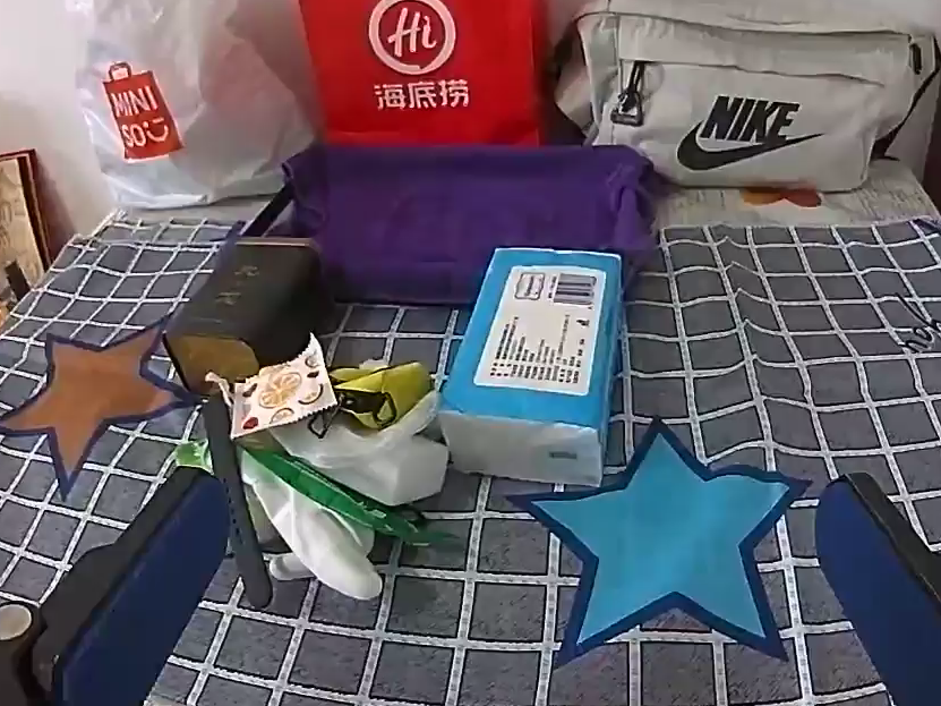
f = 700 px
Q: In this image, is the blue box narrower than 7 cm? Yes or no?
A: no
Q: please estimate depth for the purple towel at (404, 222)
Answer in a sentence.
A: The depth is 64.0 cm.
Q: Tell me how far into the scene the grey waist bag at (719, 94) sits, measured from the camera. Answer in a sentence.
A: It's about 62.2 cm away.
